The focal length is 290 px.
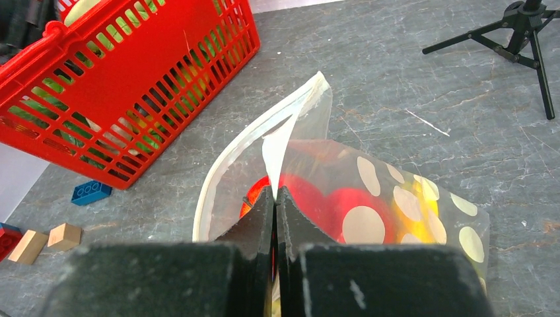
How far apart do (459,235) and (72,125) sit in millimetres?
485

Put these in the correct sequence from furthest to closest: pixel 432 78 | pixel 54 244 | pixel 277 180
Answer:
1. pixel 54 244
2. pixel 432 78
3. pixel 277 180

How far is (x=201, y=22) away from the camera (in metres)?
0.441

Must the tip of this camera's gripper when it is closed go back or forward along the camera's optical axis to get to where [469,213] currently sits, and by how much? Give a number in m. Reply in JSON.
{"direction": "forward", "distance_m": 0.141}

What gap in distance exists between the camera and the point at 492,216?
11.47 inches

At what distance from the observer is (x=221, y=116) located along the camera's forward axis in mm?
510

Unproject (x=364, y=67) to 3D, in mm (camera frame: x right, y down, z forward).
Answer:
(140, -149, 461)

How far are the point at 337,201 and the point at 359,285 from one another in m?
0.170

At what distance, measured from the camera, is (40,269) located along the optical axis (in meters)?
0.458

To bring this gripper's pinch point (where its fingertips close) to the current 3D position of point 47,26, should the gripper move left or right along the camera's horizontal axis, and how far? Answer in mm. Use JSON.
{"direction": "left", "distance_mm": 243}

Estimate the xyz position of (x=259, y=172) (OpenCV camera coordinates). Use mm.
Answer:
(-16, 11, 244)

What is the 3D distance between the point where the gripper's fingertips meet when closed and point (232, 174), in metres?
0.093

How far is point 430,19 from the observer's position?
1.542ft

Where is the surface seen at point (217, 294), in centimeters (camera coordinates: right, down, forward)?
(-0.7, 1.5, 3.1)

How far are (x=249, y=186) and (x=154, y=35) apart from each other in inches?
11.35

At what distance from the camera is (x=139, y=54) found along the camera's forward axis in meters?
0.390

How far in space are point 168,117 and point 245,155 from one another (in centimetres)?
30.9

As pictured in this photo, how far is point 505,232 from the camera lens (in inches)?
11.04

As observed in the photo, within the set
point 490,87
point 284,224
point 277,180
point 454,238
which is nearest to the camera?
point 284,224

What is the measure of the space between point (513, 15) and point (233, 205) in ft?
1.270

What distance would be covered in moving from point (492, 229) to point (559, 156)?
0.363 feet

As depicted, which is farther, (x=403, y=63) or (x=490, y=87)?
(x=403, y=63)

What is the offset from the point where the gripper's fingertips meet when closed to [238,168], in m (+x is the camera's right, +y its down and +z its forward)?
(-0.031, -0.010, 0.087)

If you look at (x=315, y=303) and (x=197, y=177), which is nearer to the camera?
(x=315, y=303)

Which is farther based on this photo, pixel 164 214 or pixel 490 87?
pixel 164 214

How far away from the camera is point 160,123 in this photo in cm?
46.7

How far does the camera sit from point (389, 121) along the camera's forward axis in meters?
0.392
